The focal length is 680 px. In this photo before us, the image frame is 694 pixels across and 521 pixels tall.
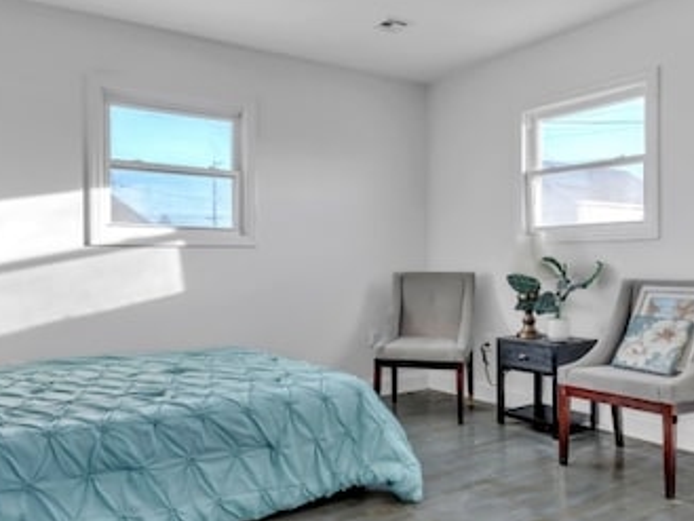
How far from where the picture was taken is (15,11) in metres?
3.62

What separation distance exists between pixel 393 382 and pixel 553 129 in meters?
1.93

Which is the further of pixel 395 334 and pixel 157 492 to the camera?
pixel 395 334

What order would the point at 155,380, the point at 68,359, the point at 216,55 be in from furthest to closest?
the point at 216,55
the point at 68,359
the point at 155,380

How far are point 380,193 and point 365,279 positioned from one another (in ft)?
2.11

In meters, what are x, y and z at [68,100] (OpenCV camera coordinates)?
(-1.51, -0.87, 3.77)

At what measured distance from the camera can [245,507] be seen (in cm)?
250

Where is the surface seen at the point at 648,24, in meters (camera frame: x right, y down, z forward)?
(1.61, -1.26, 3.57)

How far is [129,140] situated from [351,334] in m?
1.94

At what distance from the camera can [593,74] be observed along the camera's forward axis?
153 inches

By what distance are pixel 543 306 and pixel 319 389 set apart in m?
1.72

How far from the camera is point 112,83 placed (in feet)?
12.8

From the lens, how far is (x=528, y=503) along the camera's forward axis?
2.69m

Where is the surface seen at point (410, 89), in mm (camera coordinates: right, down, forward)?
(484, -1289, 5120)

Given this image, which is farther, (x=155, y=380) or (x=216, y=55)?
(x=216, y=55)

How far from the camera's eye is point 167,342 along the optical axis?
4.07 metres

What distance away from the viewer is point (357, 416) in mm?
2806

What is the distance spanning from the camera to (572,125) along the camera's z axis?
4.14 m

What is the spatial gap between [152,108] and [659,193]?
2.90 metres

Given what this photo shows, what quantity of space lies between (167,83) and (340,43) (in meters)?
1.09

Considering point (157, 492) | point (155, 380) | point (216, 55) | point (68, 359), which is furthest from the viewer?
point (216, 55)

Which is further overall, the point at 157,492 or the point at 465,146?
the point at 465,146

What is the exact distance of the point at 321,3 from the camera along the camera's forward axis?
363 cm
